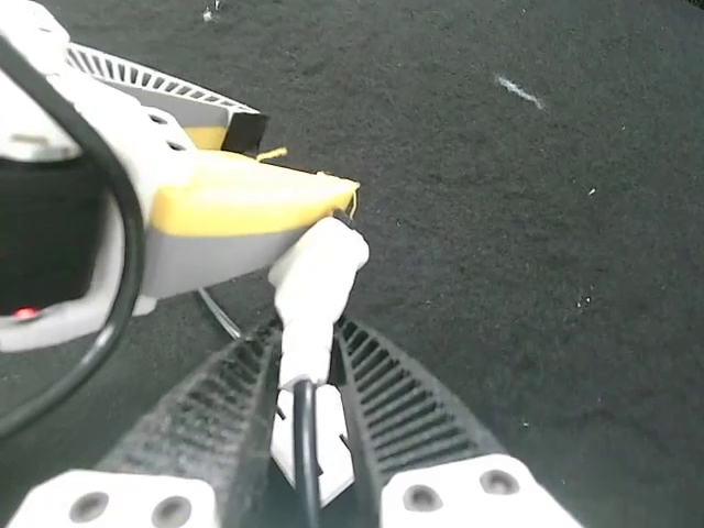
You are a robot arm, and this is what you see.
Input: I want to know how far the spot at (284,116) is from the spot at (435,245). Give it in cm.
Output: 11.4 cm
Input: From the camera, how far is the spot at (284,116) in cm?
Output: 27.8 cm
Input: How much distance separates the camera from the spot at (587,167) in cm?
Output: 26.3 cm
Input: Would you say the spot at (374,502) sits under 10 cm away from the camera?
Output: yes
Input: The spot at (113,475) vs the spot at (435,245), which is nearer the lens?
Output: the spot at (113,475)
